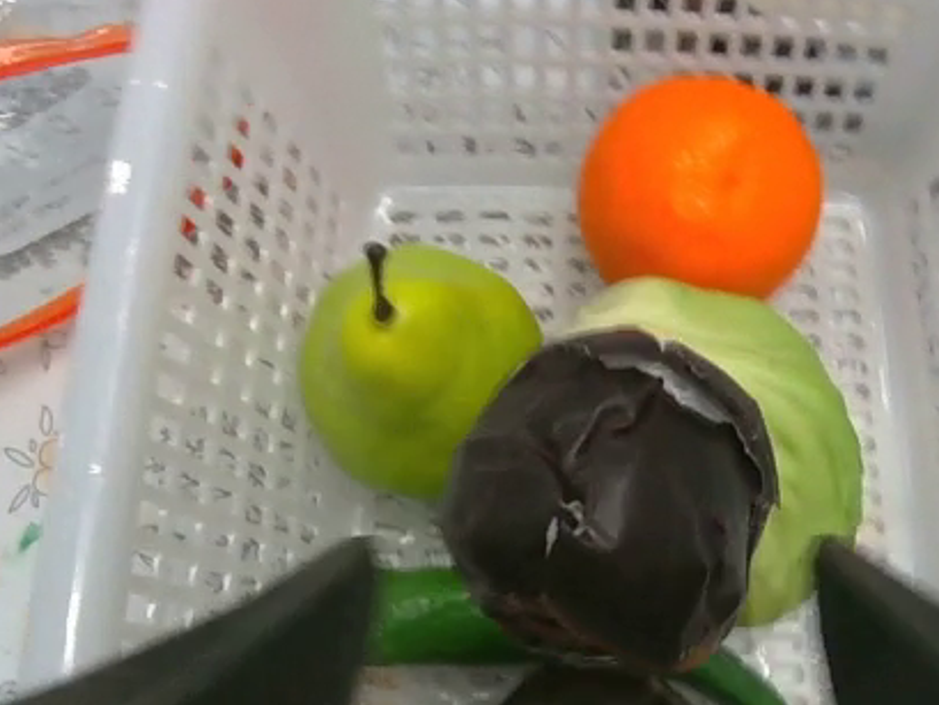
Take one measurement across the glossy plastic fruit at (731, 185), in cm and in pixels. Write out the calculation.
Physical size ≈ 7.2 cm
Opposite edges: (581, 169), (821, 196)
Size in the image = √((821 - 581)² + (196 - 169)²) = 242 px
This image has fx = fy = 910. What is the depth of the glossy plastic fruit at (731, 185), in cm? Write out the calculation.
Distance from the camera = focal length × physical size / size in the image = 910 × 7.2 / 242 = 27.1 cm
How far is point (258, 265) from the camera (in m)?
0.263
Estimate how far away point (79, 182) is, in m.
0.325
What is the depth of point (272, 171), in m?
0.271
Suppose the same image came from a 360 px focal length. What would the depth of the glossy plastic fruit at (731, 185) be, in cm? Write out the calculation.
Distance from the camera = focal length × physical size / size in the image = 360 × 7.2 / 242 = 10.7 cm
